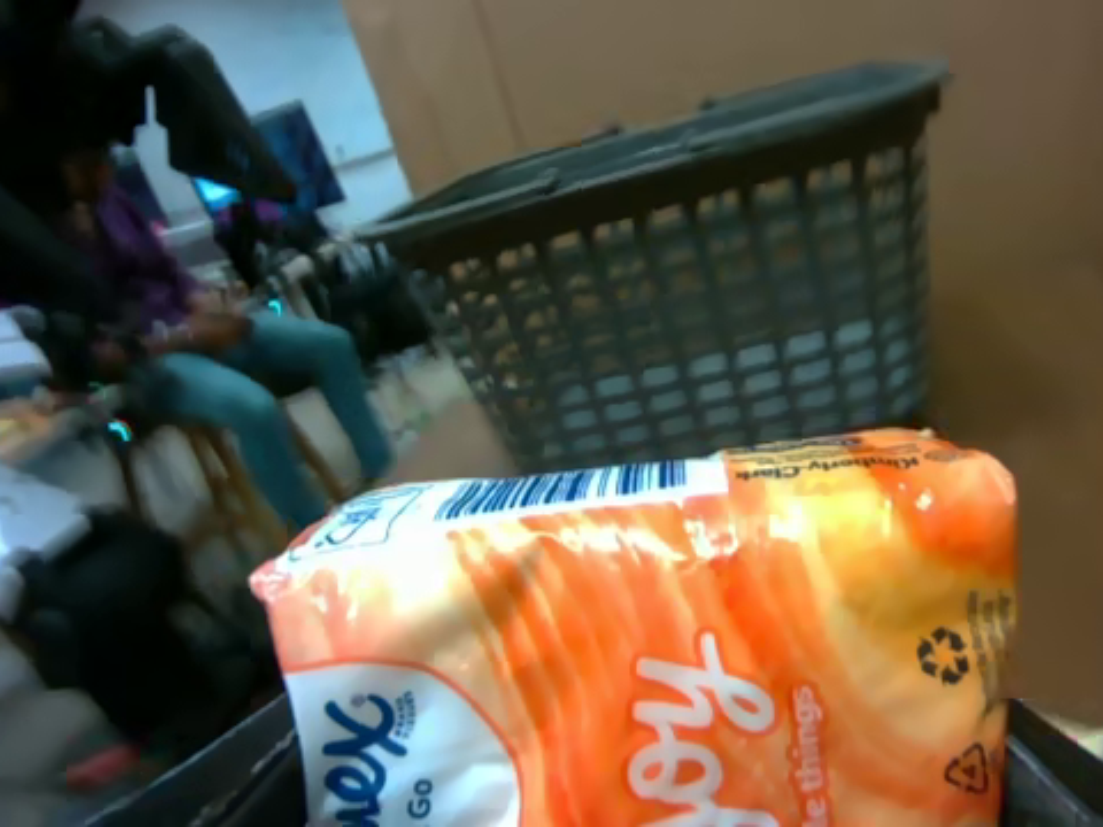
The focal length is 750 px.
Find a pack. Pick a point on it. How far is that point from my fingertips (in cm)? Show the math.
Where the fingertips would meet: pixel (646, 684), depth ~ 9.5 cm
Pack: pixel (656, 644), depth ~ 6.7 cm
Forward = object depth - fingertip depth = 6.7 - 9.5 = -2.8 cm
Right of the fingertips ~ 0.1 cm
Down from the fingertips ~ -1.4 cm
Total distance = sqrt(forward**2 + right**2 + down**2) = sqrt((-2.8)**2 + 0.1**2 + (-1.4)**2) = 3.1 cm
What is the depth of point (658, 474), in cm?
7.6
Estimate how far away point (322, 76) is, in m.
3.35
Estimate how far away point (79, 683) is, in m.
0.45
